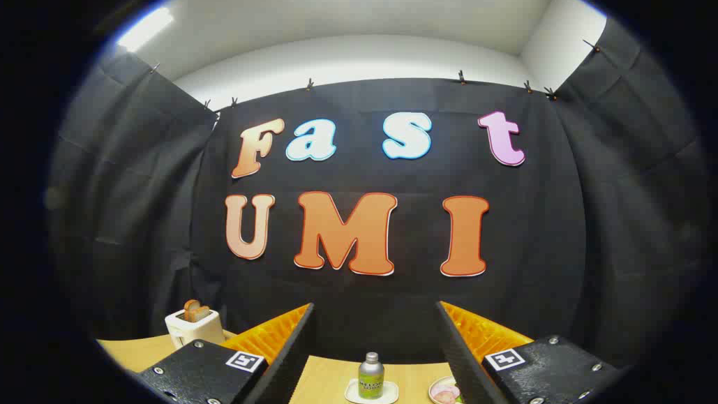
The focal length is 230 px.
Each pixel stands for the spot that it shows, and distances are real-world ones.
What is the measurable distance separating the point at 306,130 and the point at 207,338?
101.7 centimetres

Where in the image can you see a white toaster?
(192, 327)

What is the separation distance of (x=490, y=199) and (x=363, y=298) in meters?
0.588

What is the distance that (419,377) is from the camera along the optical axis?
1.525ft

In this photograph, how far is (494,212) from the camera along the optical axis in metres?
0.680

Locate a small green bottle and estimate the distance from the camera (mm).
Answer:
(371,375), 358 mm

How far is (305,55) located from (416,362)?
77.10 inches

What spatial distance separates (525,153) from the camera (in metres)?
0.698

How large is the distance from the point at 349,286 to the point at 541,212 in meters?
0.753

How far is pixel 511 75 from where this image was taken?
0.853m

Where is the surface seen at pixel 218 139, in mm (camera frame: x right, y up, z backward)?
(-852, 438, -1139)

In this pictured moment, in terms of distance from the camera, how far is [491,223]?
2.209 ft

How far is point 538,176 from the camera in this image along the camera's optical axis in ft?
2.177

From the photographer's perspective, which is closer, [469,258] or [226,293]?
[469,258]

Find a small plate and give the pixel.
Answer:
(433,398)

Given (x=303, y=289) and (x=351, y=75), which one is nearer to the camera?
(x=303, y=289)

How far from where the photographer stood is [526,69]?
2.790ft

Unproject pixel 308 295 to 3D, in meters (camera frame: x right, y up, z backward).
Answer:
(-0.194, -0.391, -0.765)

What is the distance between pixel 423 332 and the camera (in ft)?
2.063
